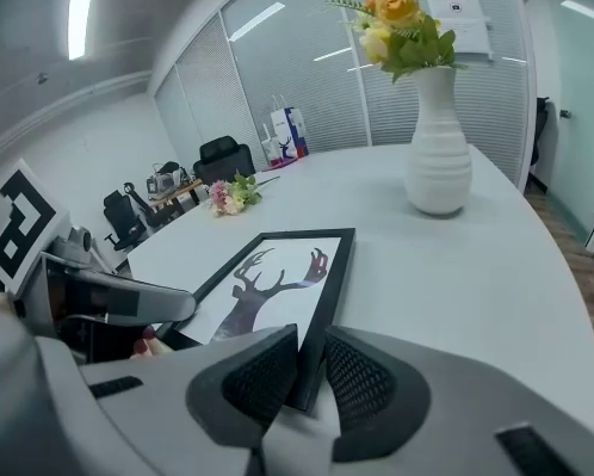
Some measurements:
(1) Where along the depth axis is the spot at (195, 96), counting from the camera?
Solution: It's roughly 187.6 centimeters from the lens.
(2) Camera-to-spot at (177, 253) range?
Solution: 38.7 centimeters or so.
(3) Say which is more distant from the camera: the spot at (472, 252) or the spot at (158, 144).
Solution: Looks like the spot at (158, 144).
(4) Find the depth of the spot at (444, 285).
Solution: The camera is 14.1 centimeters from the spot at (444, 285).
(5) what is distance of the spot at (285, 218) to the camera
Solution: The camera is 35.9 centimeters from the spot at (285, 218).
(6) Check whether the distance from the camera to the spot at (449, 122) is below 7.6 centimeters.
Solution: no
